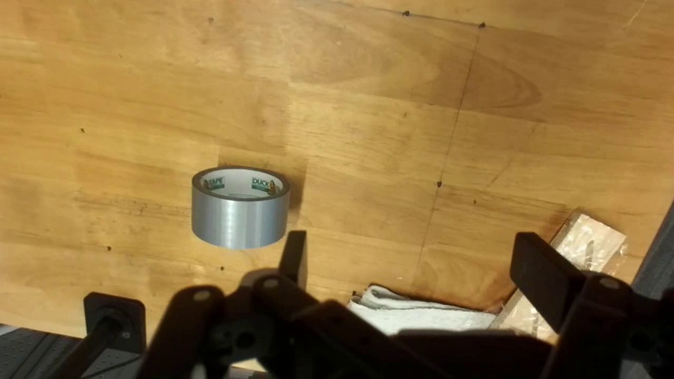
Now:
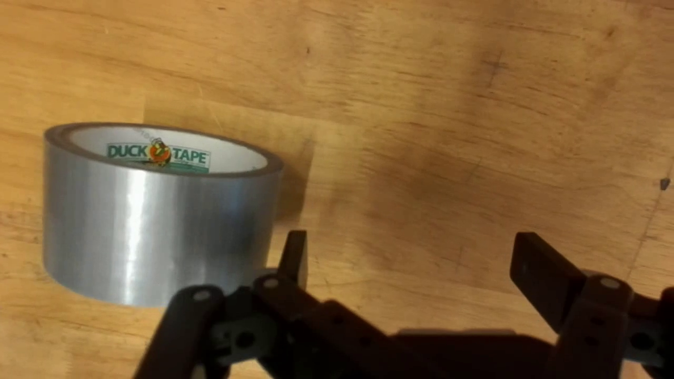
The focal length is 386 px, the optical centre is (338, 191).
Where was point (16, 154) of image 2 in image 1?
[119, 171]
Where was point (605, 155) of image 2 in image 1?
[409, 170]
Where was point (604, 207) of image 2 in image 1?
[412, 195]
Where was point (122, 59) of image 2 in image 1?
[172, 125]
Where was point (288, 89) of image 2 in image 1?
[254, 139]
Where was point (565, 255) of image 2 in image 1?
[396, 218]
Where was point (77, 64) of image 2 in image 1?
[149, 128]
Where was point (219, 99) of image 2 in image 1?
[221, 144]
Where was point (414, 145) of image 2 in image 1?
[318, 166]
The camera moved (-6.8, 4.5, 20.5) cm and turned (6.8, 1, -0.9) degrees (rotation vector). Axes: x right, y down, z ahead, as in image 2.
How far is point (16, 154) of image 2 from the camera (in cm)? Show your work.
In image 1: (119, 171)
Lens distortion: small
With the camera's turn undone = (119, 171) rotated by (-6.8, -1, 0.9) degrees = (110, 213)
Disparity in x = 110 - 16 = 94 px
Pixels from centre = 110 - 338 = -228 px
Depth = (focal length · move right - pixels from centre · move ahead) / disparity = (386 · (-6.8) - (-228) · 20.5) / 94 = (-2624.8 - (-4674)) / 94 = 2049.2 / 94 = 21.8 cm
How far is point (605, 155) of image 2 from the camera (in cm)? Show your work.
In image 1: (409, 170)
Lens distortion: small
With the camera's turn undone = (409, 170) rotated by (-6.8, -1, 0.9) degrees = (402, 217)
Disparity in x = 402 - 605 = -203 px
Pixels from centre = 402 - 338 = 64 px
Depth = (focal length · move right - pixels from centre · move ahead) / disparity = (386 · (-6.8) - 64 · 20.5) / (-203) = (-2624.8 - 1312) / (-203) = -3936.8 / (-203) = 19.4 cm
